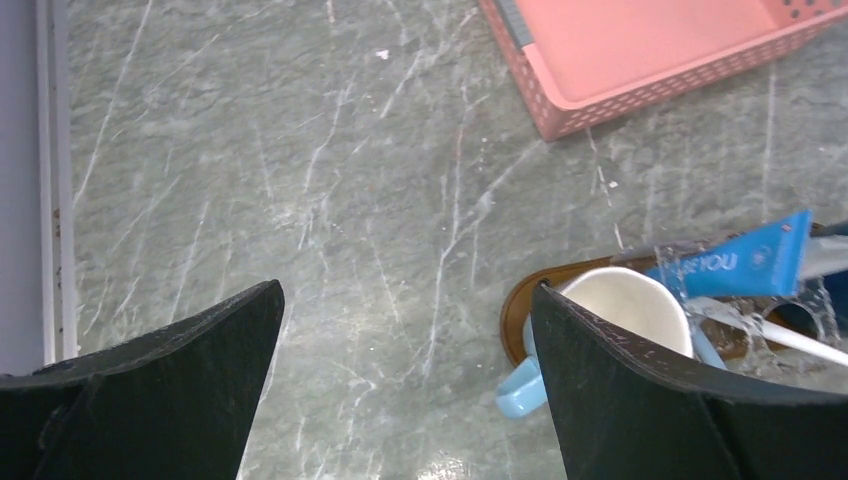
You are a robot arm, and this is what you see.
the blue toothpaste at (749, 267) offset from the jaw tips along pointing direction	5.8 centimeters
